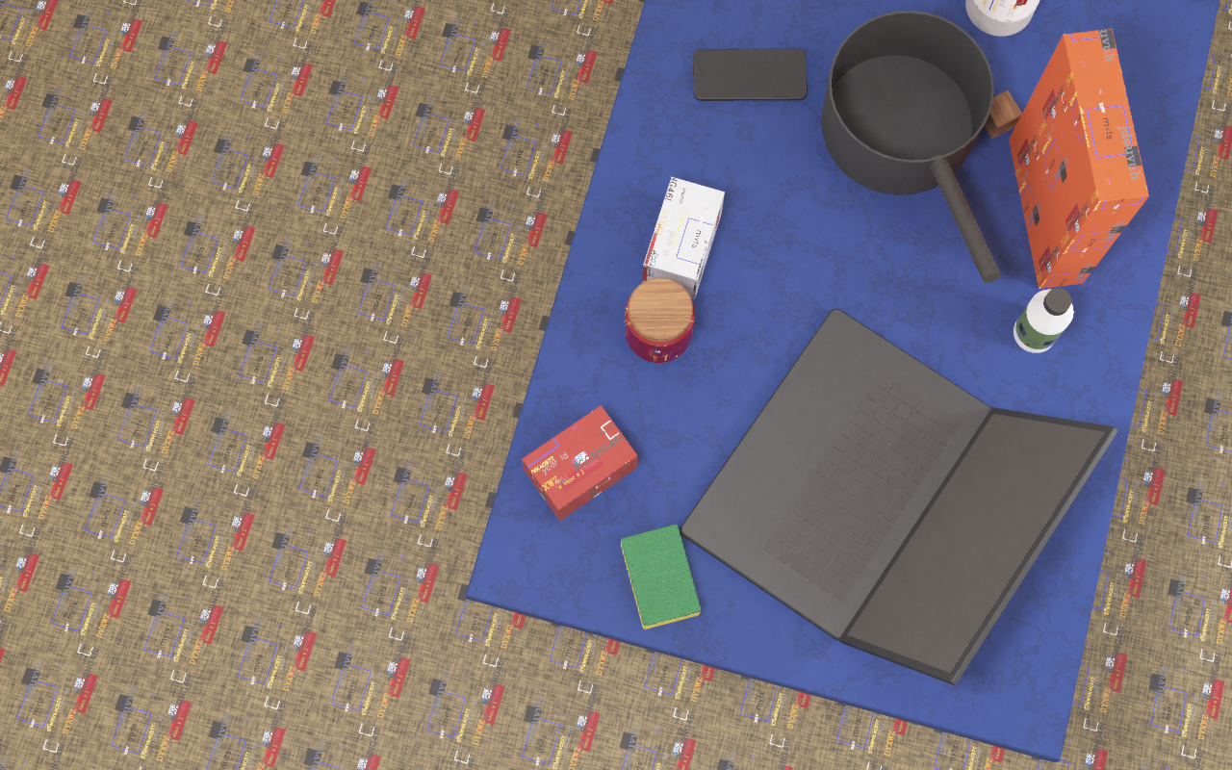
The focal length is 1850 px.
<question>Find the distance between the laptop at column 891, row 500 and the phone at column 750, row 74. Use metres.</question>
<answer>0.58 m.</answer>
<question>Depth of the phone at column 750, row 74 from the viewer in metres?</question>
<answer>2.36 m.</answer>
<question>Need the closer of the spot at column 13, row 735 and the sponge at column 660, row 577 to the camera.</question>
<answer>The sponge at column 660, row 577.</answer>
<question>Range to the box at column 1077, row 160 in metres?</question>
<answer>2.06 m.</answer>
